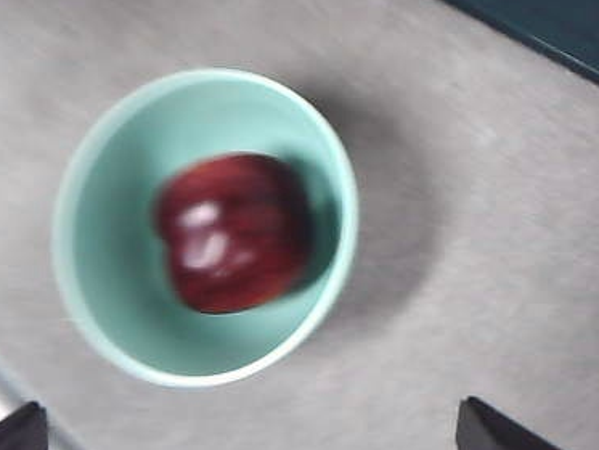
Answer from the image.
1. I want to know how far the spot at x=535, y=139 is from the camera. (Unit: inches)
11.7 inches
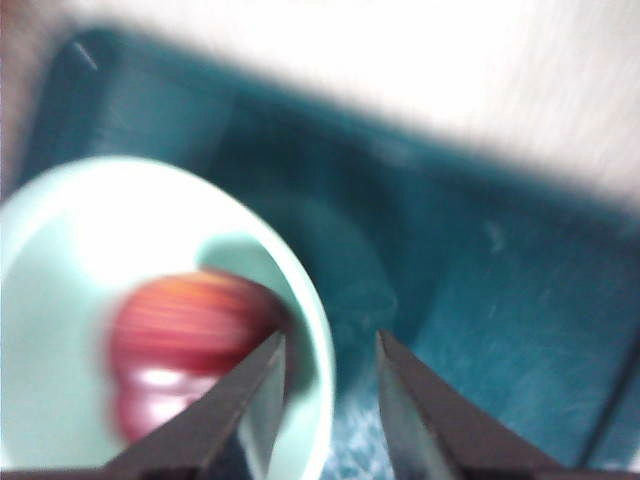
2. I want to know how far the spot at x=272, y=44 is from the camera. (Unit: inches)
7.4 inches
